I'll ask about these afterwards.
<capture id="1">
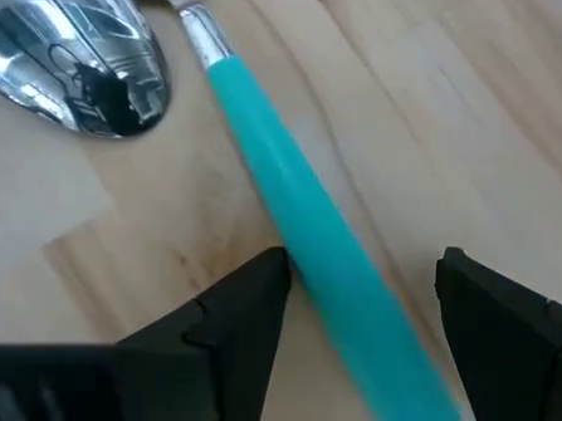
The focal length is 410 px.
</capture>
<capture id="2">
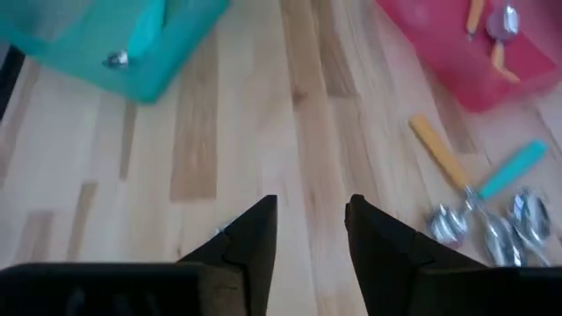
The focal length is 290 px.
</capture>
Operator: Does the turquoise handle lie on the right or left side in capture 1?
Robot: right
